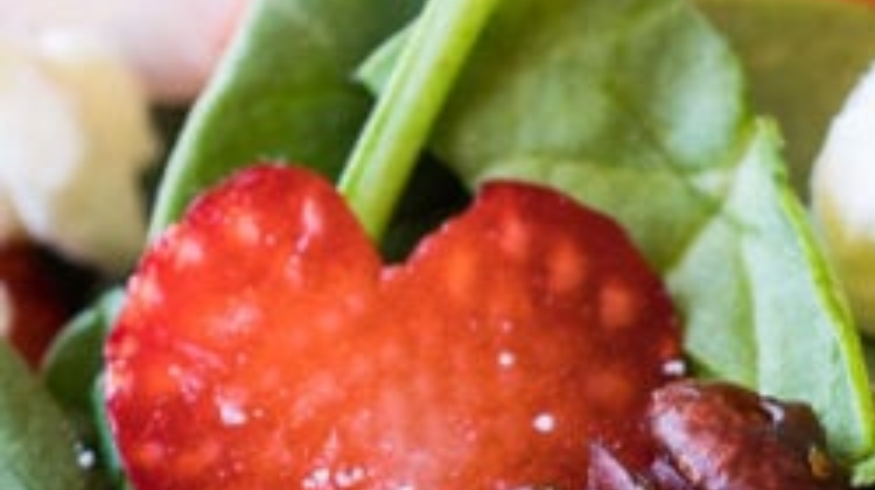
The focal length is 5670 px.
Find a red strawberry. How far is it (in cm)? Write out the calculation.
Position in the image: (372, 400)
Edges: (134, 484), (659, 288)
Apparent span = sqrt((659 - 134)**2 + (484 - 288)**2) = 560 px
Physical span ~ 3.0 cm
Depth = focal length * physical span / apparent span = 5670 * 3.0 / 560 = 30.4 cm
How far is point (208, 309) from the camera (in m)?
0.310
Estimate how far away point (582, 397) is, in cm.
30.8
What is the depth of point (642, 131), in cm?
32.2
